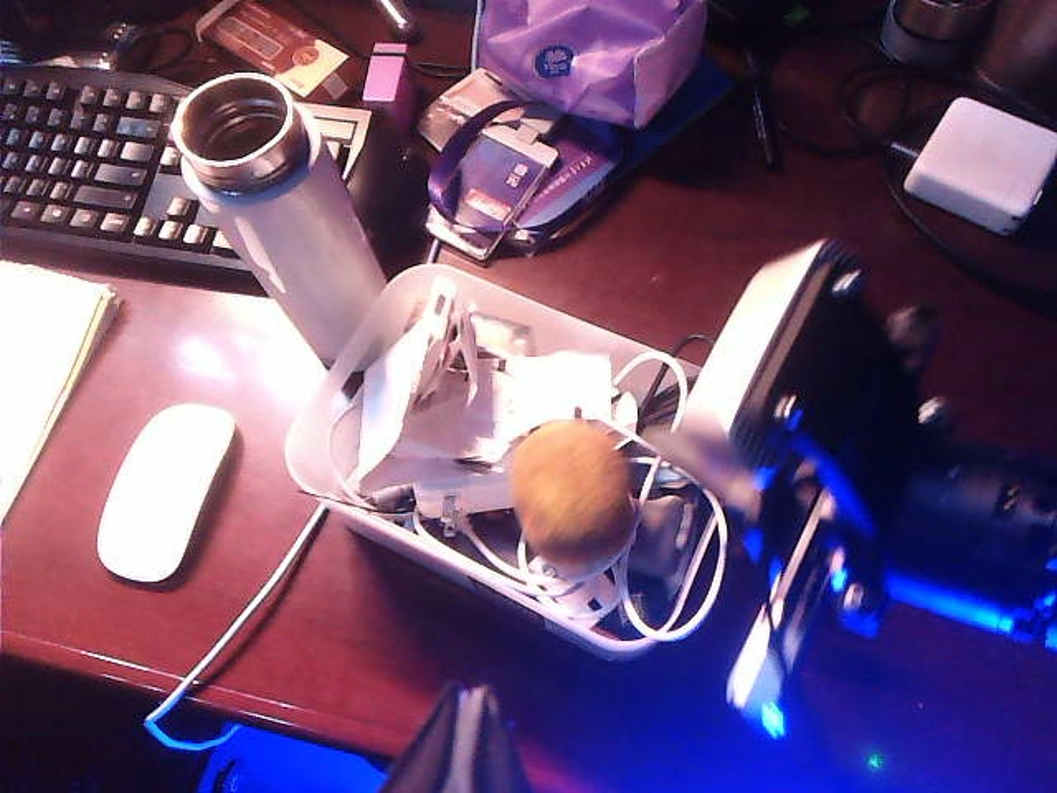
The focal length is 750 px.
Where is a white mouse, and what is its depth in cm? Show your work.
Position in the image: (165, 493)
Edge pixels: (126, 580), (198, 404)
Size in pixels = √((198 - 126)² + (580 - 404)²) = 190 px
Physical size ≈ 11.7 cm
Distance from the camera = focal length × physical size / size in pixels = 750 × 11.7 / 190 = 46.2 cm
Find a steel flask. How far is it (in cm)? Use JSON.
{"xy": [271, 199], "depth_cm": 34.7}
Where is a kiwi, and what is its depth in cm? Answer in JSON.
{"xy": [570, 493], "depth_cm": 35.5}
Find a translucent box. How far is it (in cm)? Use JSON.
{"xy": [331, 446], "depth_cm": 42.1}
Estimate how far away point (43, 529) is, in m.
0.478
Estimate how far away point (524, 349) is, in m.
0.446
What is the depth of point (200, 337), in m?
0.529
